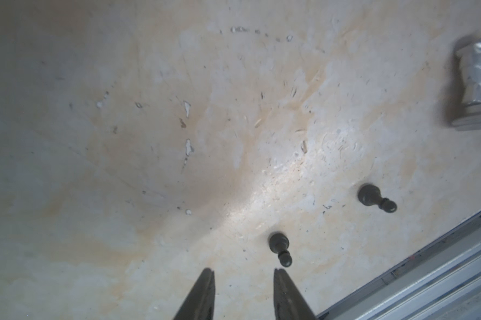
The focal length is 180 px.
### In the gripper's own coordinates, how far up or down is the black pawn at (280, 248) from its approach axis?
2.1 centimetres down

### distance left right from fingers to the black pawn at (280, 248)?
3.1 centimetres to the right

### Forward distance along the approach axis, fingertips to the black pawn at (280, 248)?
3.3 centimetres

